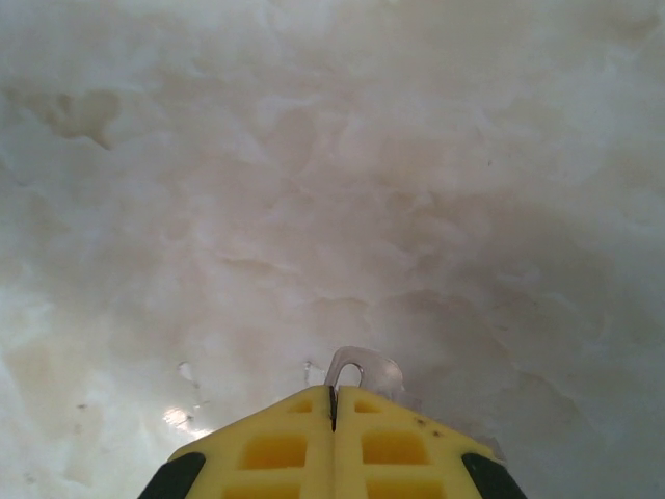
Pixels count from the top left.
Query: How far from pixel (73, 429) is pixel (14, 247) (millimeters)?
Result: about 89 mm
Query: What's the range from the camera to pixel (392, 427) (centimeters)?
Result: about 7.1 cm
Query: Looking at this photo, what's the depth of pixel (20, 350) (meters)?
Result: about 0.178 m
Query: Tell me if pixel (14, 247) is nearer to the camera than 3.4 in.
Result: no
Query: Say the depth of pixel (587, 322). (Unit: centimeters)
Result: about 12.0 cm
